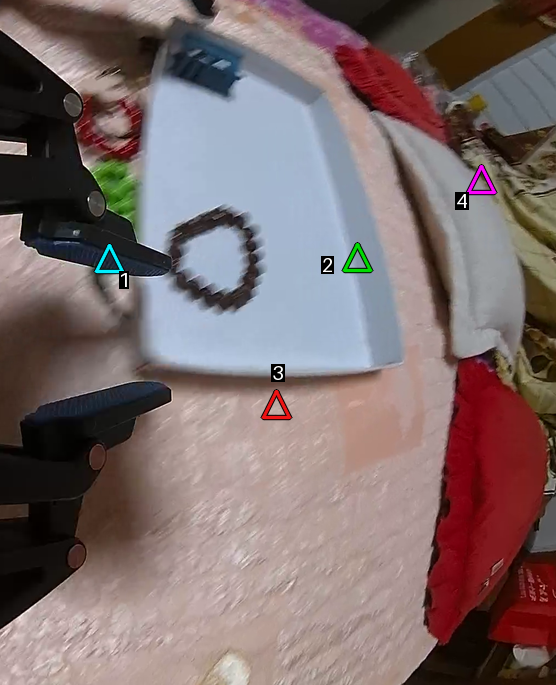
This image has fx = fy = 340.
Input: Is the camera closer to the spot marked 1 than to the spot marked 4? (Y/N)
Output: Y.
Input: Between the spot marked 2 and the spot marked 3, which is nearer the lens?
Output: The spot marked 3.
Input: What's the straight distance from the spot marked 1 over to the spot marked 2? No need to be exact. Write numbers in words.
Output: Twenty-six centimetres.
